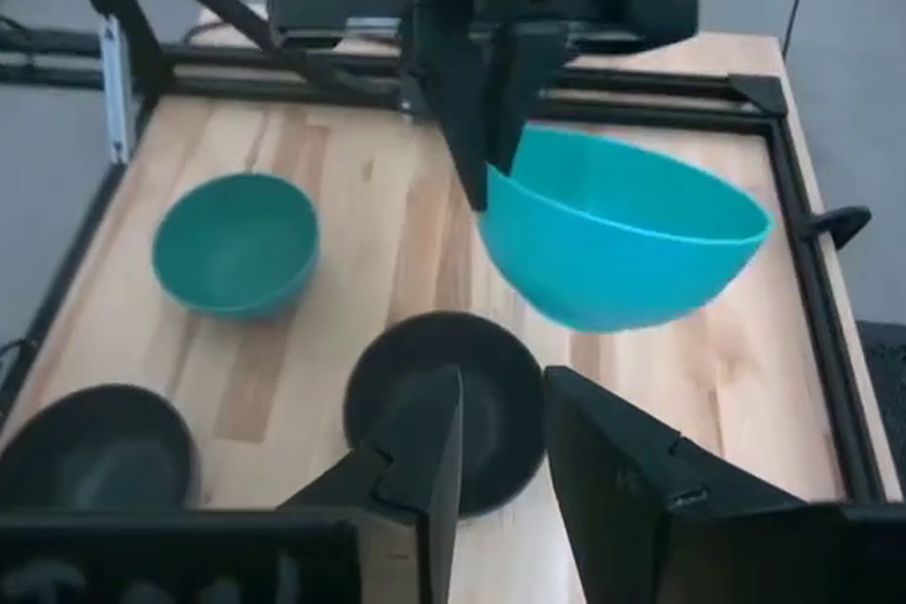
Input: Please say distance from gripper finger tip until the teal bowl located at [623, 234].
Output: 14.3 cm
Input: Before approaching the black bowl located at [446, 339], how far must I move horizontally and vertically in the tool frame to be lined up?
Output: left 1.1 cm, then down 14.3 cm
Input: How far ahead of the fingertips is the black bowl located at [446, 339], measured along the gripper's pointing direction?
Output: 31.9 cm
